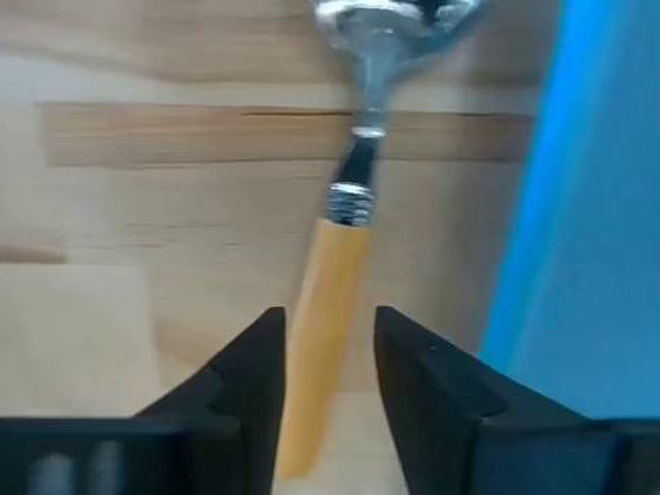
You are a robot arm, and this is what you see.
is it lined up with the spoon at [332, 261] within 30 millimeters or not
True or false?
true
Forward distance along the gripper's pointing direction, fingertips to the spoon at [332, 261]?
~1.8 centimeters
